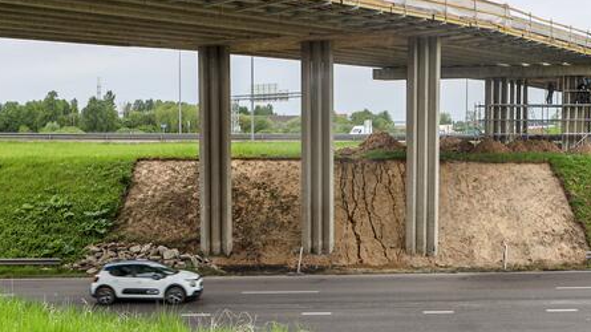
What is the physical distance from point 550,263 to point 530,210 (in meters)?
4.60

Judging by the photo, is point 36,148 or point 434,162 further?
point 36,148

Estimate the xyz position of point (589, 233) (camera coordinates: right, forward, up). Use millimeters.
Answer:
(14114, 30837, -3245)

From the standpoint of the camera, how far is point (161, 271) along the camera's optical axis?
20787 millimetres

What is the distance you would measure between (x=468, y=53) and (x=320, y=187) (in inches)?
575

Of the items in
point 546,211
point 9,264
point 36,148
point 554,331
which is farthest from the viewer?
point 36,148

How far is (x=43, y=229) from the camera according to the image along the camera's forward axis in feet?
96.6

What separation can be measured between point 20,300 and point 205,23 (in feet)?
56.0

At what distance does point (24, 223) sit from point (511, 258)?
22967mm

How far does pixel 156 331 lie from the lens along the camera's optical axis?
6.60 meters

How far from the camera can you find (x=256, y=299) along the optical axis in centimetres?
2165

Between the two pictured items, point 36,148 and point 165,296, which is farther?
point 36,148

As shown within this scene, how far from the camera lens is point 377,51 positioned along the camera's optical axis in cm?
3581

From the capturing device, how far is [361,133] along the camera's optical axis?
78.4m

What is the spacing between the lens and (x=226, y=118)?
2924 cm

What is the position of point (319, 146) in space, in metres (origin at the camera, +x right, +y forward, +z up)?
(1.05, 28.07, 0.85)

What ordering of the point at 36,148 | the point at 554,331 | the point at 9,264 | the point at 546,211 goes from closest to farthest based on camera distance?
the point at 554,331, the point at 9,264, the point at 546,211, the point at 36,148

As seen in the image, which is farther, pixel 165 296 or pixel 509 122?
pixel 509 122

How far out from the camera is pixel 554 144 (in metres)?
43.6

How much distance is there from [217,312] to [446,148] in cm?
2699

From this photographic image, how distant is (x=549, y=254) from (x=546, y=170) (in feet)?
27.2

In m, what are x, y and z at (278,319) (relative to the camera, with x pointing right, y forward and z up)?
(-0.53, 18.73, -4.61)

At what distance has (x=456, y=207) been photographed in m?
32.5
